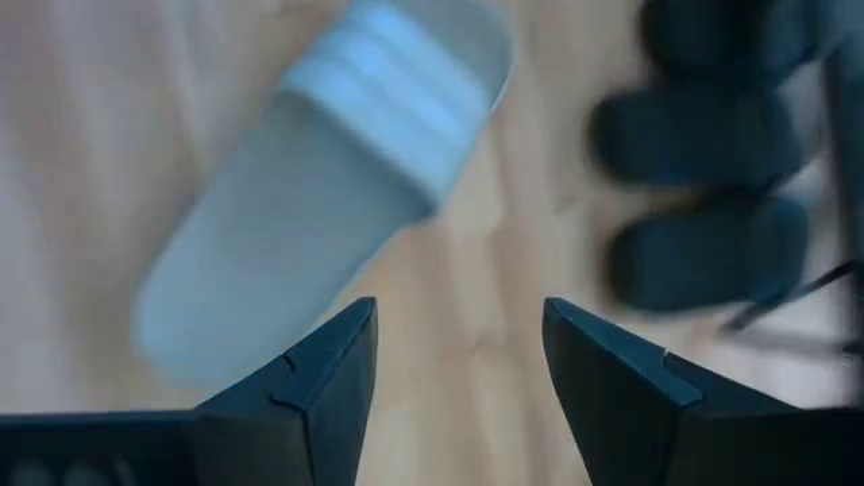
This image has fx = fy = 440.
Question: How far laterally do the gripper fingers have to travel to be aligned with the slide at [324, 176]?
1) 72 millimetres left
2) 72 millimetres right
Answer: 1

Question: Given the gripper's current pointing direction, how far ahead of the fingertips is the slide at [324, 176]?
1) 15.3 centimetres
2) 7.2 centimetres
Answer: 1

